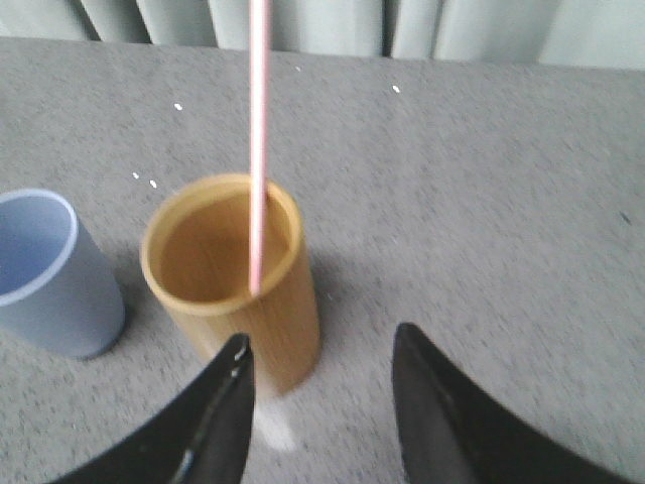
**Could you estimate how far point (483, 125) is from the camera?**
Approx. 46.4 cm

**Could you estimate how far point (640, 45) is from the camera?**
Approx. 48.7 cm

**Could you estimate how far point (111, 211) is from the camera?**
Approx. 43.2 cm

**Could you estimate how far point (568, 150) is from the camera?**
Approx. 43.8 cm

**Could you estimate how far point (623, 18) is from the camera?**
Approx. 47.8 cm

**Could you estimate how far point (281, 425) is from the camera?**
Approx. 31.5 cm

